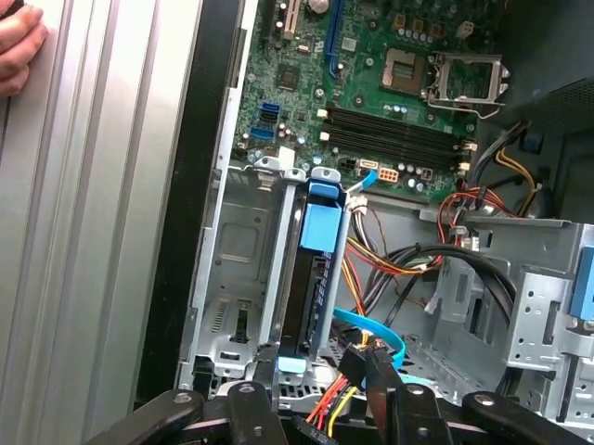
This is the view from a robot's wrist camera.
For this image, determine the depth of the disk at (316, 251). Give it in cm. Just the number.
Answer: 22.2
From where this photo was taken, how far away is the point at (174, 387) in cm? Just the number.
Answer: 19.6
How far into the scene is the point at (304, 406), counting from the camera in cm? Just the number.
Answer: 20.9
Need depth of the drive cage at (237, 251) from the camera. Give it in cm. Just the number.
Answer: 36.7
